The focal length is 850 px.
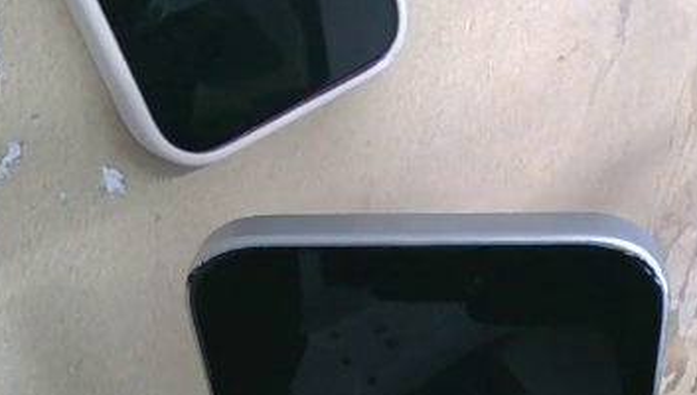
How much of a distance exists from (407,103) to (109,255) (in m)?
0.091

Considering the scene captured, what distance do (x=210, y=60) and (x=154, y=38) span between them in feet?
0.042

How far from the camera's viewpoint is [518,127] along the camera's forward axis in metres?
0.275

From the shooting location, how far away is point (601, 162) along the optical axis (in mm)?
306

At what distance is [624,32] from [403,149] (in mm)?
106

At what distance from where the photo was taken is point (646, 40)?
1.008ft

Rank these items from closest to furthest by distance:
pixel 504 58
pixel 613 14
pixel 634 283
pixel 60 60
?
pixel 634 283, pixel 60 60, pixel 504 58, pixel 613 14

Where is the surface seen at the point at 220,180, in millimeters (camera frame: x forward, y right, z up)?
(214, -30, 3)

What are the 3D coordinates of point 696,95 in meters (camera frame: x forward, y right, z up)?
(0.336, 0.142, 0.042)

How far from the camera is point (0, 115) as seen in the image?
18.2 centimetres

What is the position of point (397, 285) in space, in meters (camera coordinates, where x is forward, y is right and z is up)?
(0.119, 0.007, -0.012)

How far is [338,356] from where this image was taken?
0.410 feet

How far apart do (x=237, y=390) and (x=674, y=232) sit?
0.268m

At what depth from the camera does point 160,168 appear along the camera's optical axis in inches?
8.06

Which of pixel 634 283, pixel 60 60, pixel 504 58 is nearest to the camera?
pixel 634 283

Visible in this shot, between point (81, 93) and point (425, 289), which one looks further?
point (81, 93)

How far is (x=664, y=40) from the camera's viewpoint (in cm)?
31.3

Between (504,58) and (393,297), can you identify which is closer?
(393,297)

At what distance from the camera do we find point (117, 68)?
183 millimetres

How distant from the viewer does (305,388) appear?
0.421 ft

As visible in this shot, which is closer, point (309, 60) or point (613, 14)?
point (309, 60)

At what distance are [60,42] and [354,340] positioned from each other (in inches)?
3.92
